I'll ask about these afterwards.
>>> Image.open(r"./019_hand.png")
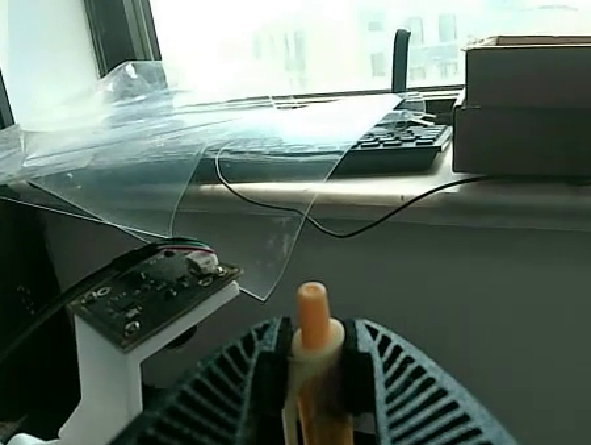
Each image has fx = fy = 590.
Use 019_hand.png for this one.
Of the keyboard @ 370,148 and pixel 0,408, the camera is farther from pixel 0,408.
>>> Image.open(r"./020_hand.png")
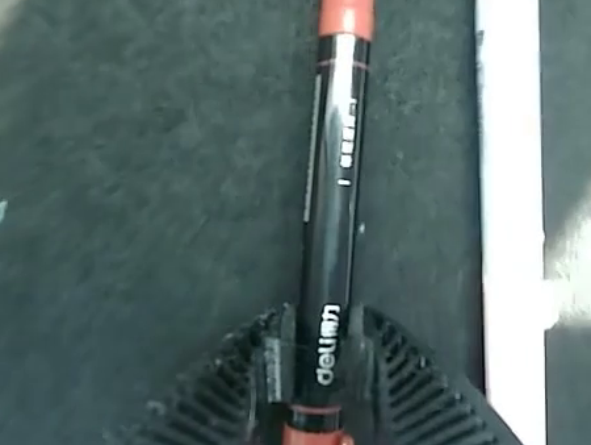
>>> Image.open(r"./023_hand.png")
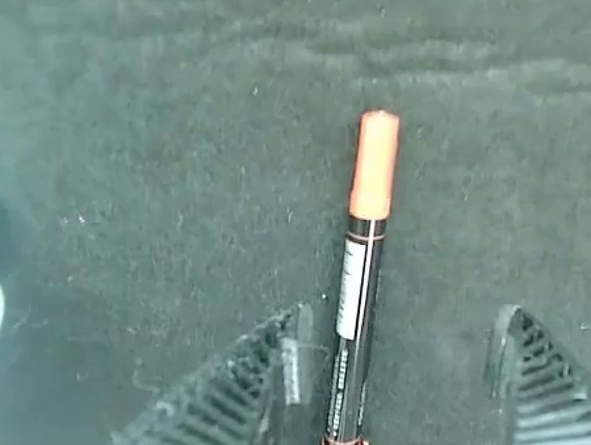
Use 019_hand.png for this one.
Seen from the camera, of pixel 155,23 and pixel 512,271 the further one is pixel 155,23.
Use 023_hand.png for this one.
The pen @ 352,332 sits 172 millimetres from the camera.
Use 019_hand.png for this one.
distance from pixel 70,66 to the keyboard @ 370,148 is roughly 493 millimetres
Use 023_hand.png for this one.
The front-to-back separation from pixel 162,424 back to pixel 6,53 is 76 millimetres.
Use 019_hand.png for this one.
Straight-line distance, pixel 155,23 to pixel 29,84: 183 millimetres.
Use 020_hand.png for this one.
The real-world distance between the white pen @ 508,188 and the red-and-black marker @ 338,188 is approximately 42 millimetres.
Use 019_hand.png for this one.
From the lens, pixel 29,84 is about 761 millimetres away.
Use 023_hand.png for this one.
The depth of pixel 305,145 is 171 millimetres.
